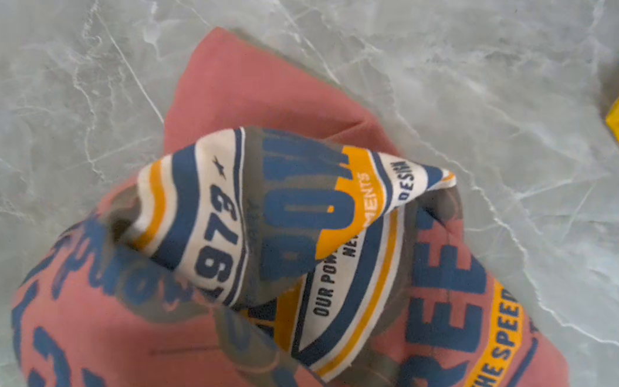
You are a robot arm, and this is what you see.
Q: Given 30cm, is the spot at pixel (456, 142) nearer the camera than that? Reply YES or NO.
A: YES
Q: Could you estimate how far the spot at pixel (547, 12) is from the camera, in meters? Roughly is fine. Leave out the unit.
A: 0.23
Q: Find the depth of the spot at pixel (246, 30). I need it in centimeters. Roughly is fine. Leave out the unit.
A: 24
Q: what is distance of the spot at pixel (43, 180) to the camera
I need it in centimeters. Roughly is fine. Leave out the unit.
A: 22
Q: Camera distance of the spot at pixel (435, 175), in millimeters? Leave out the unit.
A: 147
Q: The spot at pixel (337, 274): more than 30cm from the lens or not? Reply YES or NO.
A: NO
